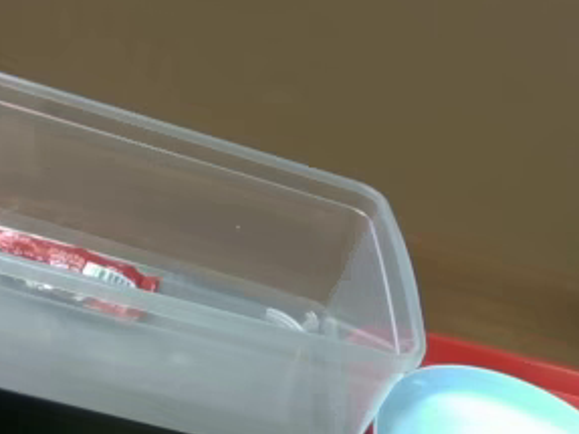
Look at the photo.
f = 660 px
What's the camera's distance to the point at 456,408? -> 391 millimeters
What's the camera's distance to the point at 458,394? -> 400 millimeters
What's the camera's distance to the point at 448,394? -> 396 millimeters
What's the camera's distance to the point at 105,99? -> 589 millimeters
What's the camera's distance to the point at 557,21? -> 567 millimeters
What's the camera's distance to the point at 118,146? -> 404 millimeters
